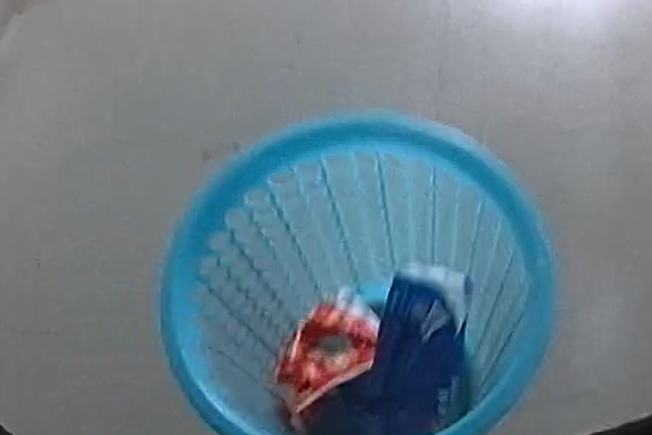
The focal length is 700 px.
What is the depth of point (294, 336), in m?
0.711
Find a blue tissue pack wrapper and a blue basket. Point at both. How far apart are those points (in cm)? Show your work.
Blue tissue pack wrapper: pixel (415, 385), depth ≈ 58.9 cm
Blue basket: pixel (320, 210), depth ≈ 61.3 cm
Gap across the image ≈ 17.2 cm
Depth gap = 61.3 - 58.9 = 2.4 cm
Distance = √(gap across the image² + depth gap²) = √(17.2² + 2.4²) = 17.4 cm
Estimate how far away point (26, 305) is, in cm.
87.1
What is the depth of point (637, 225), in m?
0.691
